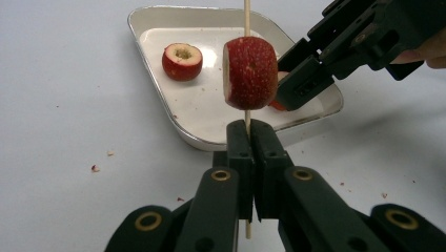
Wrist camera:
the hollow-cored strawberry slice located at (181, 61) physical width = 28 millimeters.
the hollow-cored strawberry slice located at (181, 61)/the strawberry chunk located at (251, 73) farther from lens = The hollow-cored strawberry slice.
